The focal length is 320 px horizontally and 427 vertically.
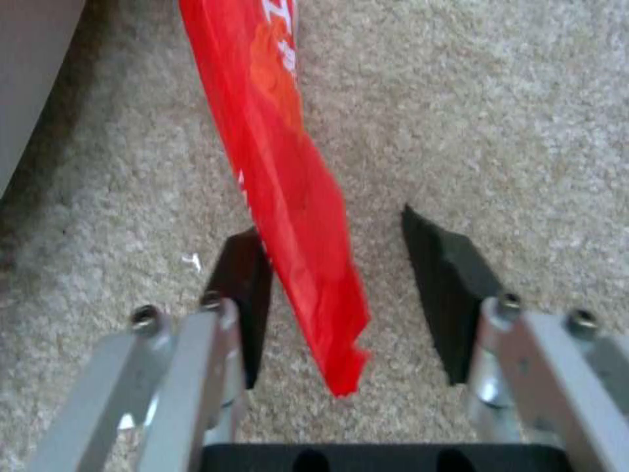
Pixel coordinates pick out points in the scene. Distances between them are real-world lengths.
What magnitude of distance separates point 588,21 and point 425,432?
155mm

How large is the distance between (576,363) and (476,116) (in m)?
0.098

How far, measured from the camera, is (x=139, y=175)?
0.139 metres

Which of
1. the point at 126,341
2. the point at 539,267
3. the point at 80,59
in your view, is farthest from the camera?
the point at 80,59

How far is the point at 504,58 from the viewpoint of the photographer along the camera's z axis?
5.62 inches

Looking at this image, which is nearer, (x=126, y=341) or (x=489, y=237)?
(x=126, y=341)

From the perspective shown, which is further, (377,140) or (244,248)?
(377,140)

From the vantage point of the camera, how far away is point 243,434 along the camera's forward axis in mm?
120

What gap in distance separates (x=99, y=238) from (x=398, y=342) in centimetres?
12.8

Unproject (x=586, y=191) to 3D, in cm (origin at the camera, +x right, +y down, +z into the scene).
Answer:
(11.3, -1.4, 13.2)

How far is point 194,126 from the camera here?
5.59 inches

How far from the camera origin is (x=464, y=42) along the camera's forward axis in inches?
5.69

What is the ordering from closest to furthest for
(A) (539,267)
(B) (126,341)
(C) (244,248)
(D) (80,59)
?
(B) (126,341), (C) (244,248), (A) (539,267), (D) (80,59)

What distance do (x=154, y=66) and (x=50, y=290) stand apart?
0.085 meters

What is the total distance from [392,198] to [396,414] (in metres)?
0.064

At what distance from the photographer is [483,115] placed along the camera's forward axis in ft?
0.454

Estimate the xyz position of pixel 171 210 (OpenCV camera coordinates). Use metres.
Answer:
(-0.061, -0.008, 0.136)

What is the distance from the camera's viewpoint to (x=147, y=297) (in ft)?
0.426

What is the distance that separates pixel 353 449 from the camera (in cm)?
5.1

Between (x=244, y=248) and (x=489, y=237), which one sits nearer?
(x=244, y=248)

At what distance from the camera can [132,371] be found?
0.231 ft

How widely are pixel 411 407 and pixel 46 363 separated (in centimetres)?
14.5

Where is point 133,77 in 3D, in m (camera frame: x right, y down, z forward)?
(-0.084, -0.055, 0.148)
